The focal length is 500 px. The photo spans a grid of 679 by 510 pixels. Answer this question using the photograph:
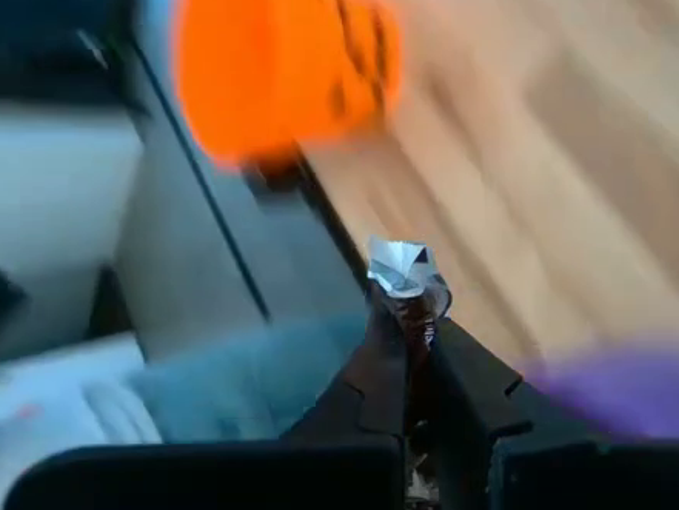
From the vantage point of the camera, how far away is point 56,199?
3036mm

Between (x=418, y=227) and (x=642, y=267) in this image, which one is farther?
(x=418, y=227)

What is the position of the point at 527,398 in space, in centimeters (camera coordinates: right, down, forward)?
(2.6, 2.0, 6.7)

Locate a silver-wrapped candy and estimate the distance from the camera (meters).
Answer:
[401,265], 0.095 meters

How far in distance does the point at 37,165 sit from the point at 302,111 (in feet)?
9.930

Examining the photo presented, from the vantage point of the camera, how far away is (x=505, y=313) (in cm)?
32.7

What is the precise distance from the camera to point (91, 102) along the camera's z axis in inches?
108.72

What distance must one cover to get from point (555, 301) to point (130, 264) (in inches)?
143.56

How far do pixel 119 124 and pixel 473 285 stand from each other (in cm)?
301.4

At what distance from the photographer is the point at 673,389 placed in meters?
0.252

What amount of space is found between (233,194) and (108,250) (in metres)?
1.619

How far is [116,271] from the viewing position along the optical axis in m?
3.708

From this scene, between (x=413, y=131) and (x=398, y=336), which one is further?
(x=413, y=131)

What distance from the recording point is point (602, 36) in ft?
0.839

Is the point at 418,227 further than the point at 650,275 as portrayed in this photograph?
Yes

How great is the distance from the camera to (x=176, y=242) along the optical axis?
2.891m

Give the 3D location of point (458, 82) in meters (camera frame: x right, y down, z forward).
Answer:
(0.081, -0.117, 0.331)

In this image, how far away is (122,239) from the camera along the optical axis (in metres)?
3.615
